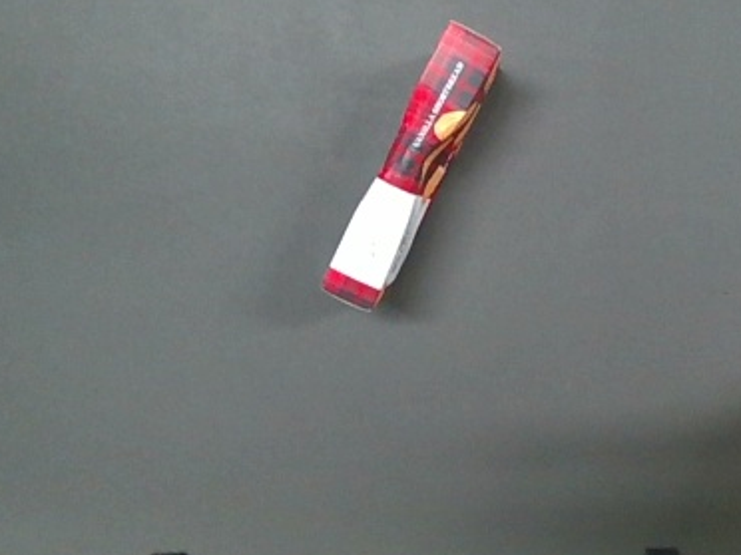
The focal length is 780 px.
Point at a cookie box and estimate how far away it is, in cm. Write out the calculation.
Position in the image: (415, 162)
Edges: (346, 303), (479, 34)
Apparent span = √((479 − 346)² + (303 − 34)²) = 300 px
Physical span ≈ 20.9 cm
Depth = focal length × physical span ÷ apparent span = 780 × 20.9 ÷ 300 = 54.3 cm
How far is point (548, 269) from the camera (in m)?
0.654
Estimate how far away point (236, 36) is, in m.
0.622
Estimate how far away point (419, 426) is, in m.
0.672
